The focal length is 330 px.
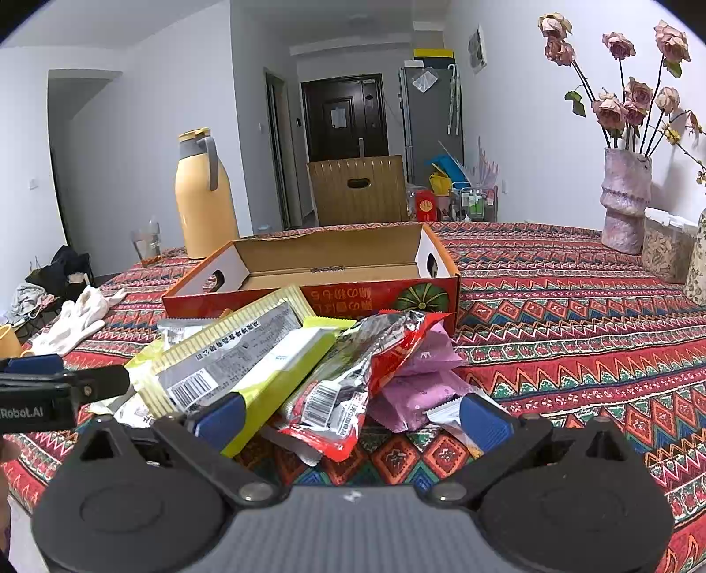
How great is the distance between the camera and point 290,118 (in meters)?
3.660

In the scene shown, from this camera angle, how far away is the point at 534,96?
1.078m

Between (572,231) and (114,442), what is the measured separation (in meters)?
0.911

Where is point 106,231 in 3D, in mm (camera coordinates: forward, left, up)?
(2895, 2856, 1008)

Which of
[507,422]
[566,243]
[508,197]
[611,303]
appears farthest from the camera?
[508,197]

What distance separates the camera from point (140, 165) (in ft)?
8.306

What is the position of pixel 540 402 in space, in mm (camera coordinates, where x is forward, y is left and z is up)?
(235, -154, -69)

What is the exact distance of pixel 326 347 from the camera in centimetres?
23.2

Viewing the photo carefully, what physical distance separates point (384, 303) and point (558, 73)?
1297 mm

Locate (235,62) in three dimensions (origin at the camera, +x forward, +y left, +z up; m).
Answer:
(2.111, 1.055, 2.271)

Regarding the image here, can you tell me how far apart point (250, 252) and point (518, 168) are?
1578 millimetres

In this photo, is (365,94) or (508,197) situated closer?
(508,197)

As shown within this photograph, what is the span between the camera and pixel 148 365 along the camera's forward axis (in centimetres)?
21.8

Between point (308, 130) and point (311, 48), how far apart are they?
1.305 meters

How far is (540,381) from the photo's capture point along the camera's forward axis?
0.257 metres

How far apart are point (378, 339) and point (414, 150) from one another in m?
3.024

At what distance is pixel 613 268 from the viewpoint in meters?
0.474

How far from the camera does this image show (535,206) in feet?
4.387

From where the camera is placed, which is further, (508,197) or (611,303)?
(508,197)

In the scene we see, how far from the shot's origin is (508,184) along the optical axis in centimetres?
166.8

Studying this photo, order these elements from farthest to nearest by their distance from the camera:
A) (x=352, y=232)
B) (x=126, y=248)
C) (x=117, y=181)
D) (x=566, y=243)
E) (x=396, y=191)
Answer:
(x=126, y=248)
(x=117, y=181)
(x=396, y=191)
(x=566, y=243)
(x=352, y=232)

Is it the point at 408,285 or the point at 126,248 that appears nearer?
the point at 408,285

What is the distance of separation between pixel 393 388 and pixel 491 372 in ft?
0.332
